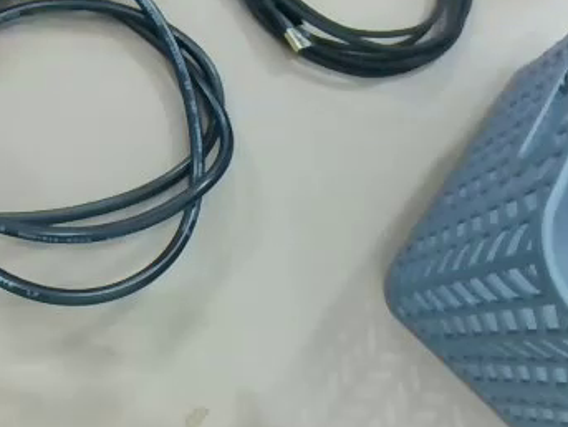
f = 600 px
> For this image, determine the depth of the point at x=80, y=262. In m, please. Digits only.
0.252
> Give the 3D distance separating the point at x=345, y=225 and the point at x=535, y=234. In m, please. Digits only.
0.125
> Which one is more distant from the lens: the point at x=93, y=379 or the point at x=345, y=225?
point at x=345, y=225
> What is the distance between the camera and the point at x=522, y=249? In m, please. Digits only.
0.190
> What depth does the camera see the point at x=138, y=391 at? In m, please. Digits only.
0.247
